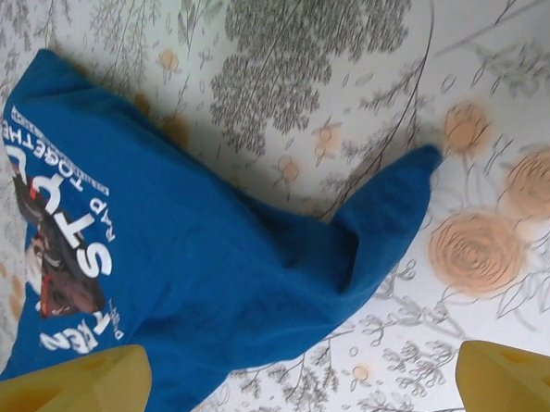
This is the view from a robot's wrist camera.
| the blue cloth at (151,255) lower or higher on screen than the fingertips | higher |
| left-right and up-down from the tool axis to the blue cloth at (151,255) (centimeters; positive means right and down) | -11, 7 |
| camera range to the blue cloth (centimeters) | 28 |
